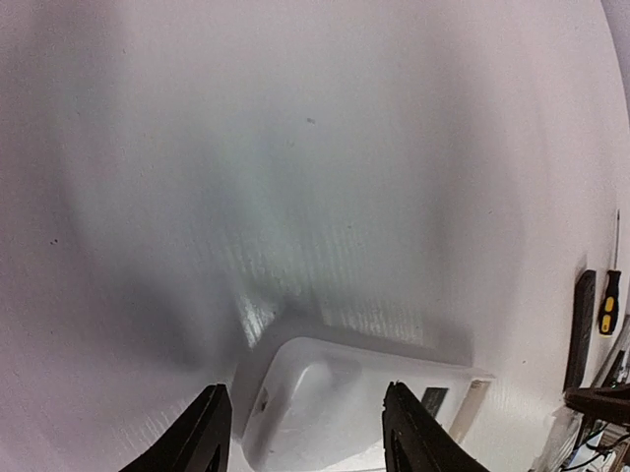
What depth does the camera see the point at (310, 201) at? Answer: Roughly 11.2 centimetres from the viewpoint.
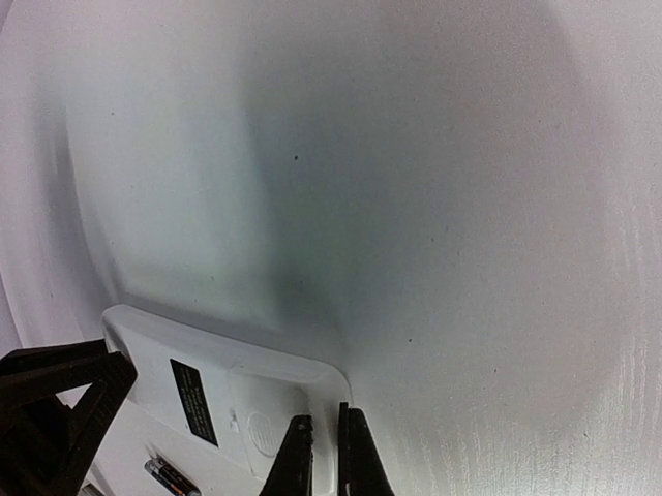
What depth does the camera see the point at (359, 224) at? Answer: Roughly 9.2 centimetres from the viewpoint.
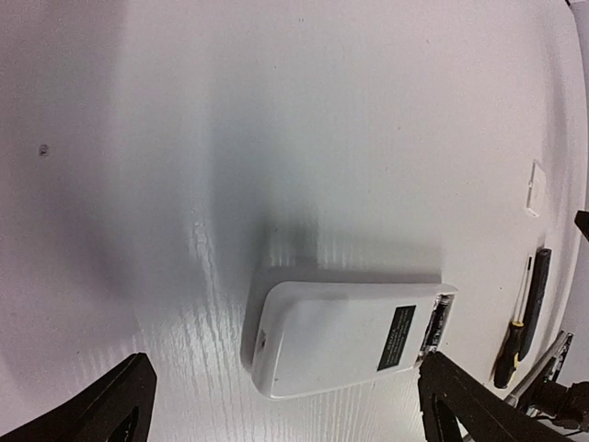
What depth does the camera see the point at (413, 421) at? Answer: Roughly 21.2 centimetres from the viewpoint.
